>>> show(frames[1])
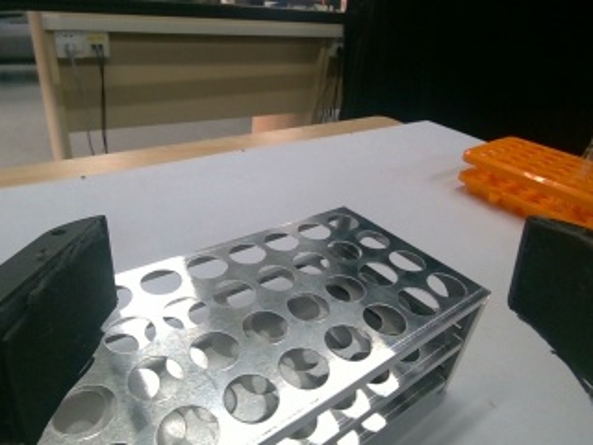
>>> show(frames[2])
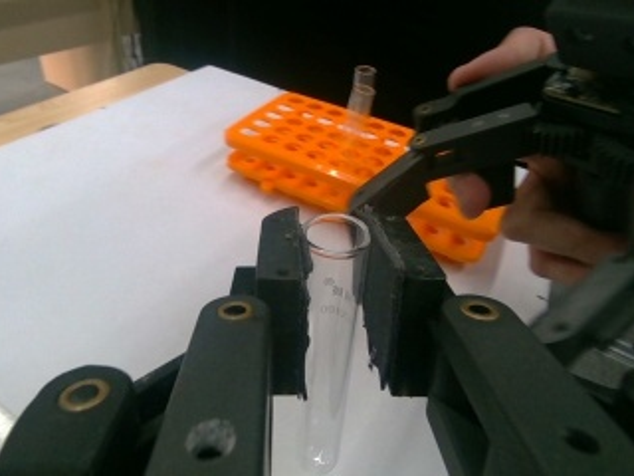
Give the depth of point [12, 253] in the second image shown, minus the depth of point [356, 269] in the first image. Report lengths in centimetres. 9.3 cm
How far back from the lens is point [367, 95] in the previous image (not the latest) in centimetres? 155.9 cm
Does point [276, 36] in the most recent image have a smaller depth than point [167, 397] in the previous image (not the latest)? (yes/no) no
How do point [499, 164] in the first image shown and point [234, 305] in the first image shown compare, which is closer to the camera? point [234, 305] in the first image shown
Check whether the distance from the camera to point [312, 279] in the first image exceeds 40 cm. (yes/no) no
